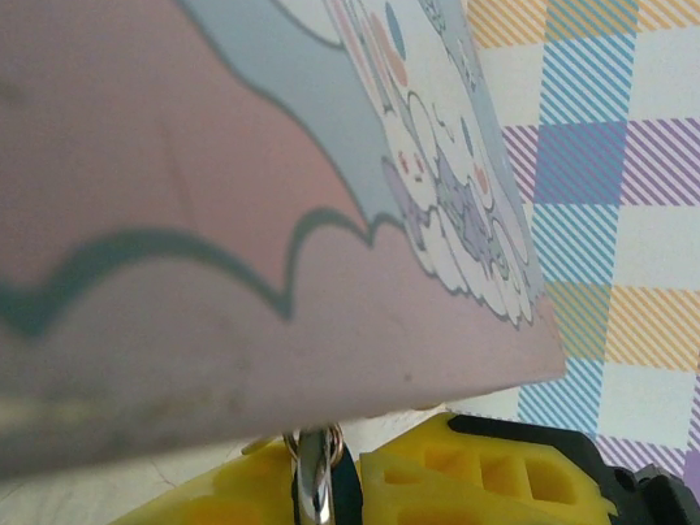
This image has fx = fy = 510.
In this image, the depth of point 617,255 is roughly 571 mm.
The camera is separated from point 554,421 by 611 mm.
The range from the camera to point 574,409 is 601 mm.
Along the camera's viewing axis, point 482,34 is 603 mm out.
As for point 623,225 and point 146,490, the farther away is point 623,225.
